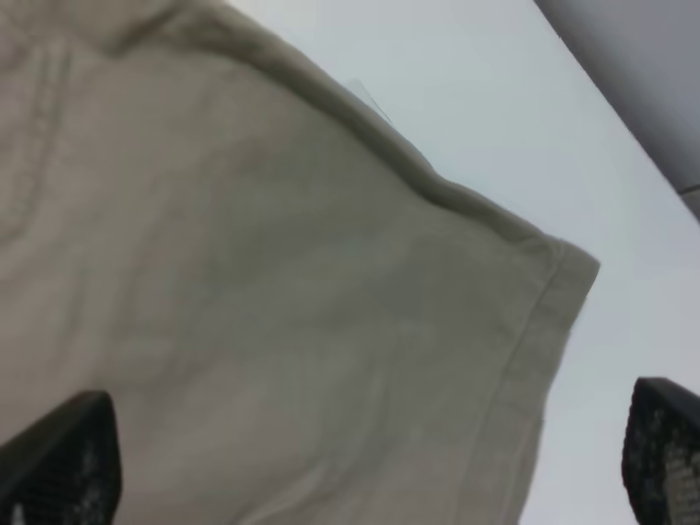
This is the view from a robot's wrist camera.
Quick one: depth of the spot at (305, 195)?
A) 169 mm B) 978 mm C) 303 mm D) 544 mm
C) 303 mm
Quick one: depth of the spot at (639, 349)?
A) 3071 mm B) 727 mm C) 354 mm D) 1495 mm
C) 354 mm
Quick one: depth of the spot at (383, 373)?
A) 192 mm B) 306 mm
B) 306 mm
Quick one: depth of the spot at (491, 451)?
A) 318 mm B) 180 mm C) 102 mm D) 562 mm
A) 318 mm
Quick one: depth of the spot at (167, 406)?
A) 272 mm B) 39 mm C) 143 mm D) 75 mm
A) 272 mm
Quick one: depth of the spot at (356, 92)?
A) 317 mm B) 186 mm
A) 317 mm
